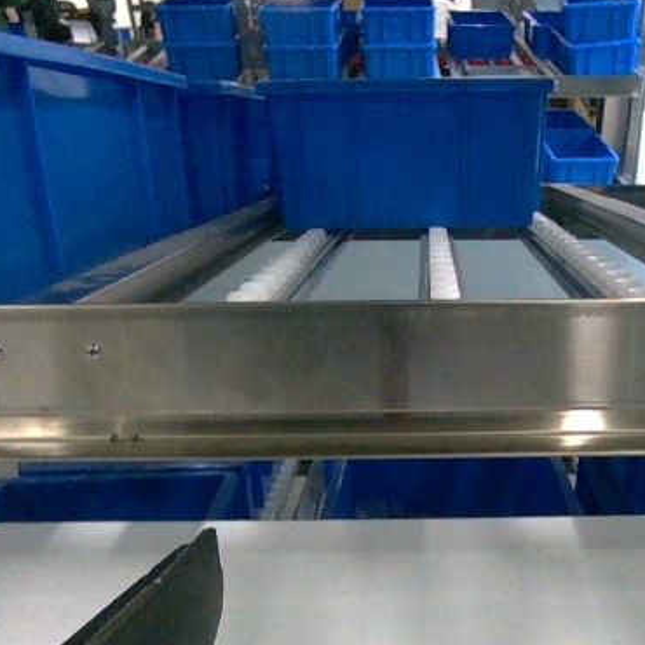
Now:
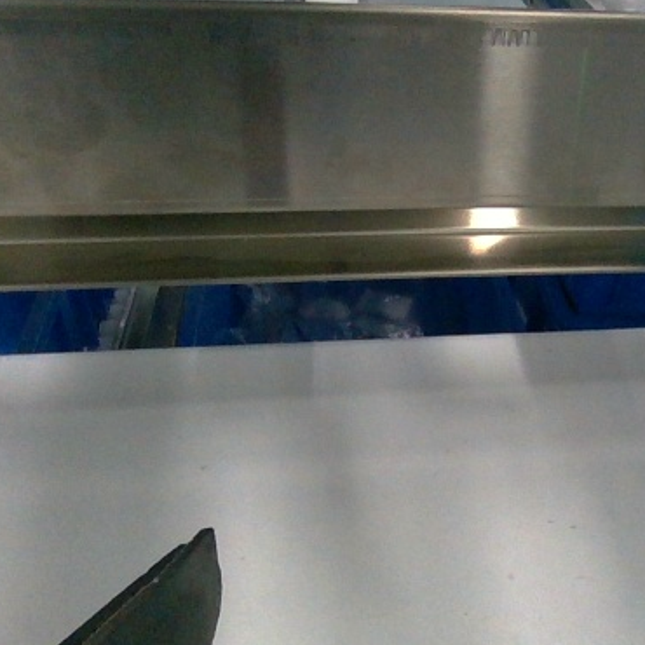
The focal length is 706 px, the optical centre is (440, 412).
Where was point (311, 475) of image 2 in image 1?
[420, 601]
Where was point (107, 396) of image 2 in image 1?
[281, 548]
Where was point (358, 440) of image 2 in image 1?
[454, 580]
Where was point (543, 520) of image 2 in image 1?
[591, 637]
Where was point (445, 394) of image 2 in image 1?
[519, 553]
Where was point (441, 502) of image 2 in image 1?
[515, 622]
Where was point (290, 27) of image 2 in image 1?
[425, 311]
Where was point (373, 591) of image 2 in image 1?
out of view
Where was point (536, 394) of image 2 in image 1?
[587, 555]
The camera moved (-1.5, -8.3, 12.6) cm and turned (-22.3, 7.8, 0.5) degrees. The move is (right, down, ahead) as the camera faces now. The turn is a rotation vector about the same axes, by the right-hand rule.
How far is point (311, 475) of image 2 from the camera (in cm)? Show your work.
Same point in image 1: (420, 601)
Lens distortion: small
With the camera's turn undone = (420, 601) rotated by (22.3, -7.8, -0.5) degrees = (324, 322)
Parallax in y = 322 - 475 = -153 px
Pixels from centre = 322 - 412 = -90 px
Depth = (focal length * move down - pixels from centre * move ahead) / parallax = (706 * (-8.3) - (-90) * 12.6) / (-153) = (-5859.8 - (-1134)) / (-153) = -4725.8 / (-153) = 30.9 cm
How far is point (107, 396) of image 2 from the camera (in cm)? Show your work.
Same point in image 1: (281, 548)
Lens distortion: small
With the camera's turn undone = (281, 548) rotated by (22.3, -7.8, -0.5) degrees = (175, 271)
Parallax in y = 271 - 396 = -125 px
Pixels from centre = 271 - 412 = -141 px
Depth = (focal length * move down - pixels from centre * move ahead) / parallax = (706 * (-8.3) - (-141) * 12.6) / (-125) = (-5859.8 - (-1776.6)) / (-125) = -4083.2 / (-125) = 32.7 cm
